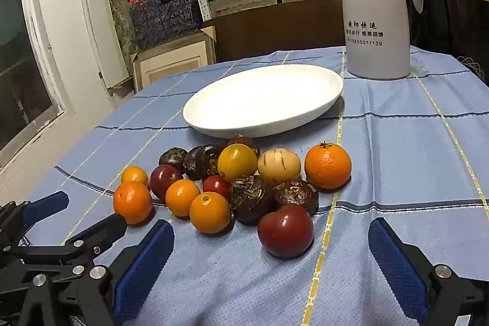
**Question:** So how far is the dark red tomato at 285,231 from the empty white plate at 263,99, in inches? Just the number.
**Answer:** 11.7

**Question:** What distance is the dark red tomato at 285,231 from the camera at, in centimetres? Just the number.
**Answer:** 15.8

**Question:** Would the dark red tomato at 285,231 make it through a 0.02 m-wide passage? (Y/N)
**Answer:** N

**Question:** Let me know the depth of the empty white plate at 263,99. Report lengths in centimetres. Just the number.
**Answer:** 41.6

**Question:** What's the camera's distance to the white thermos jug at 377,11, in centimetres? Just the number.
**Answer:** 35.0

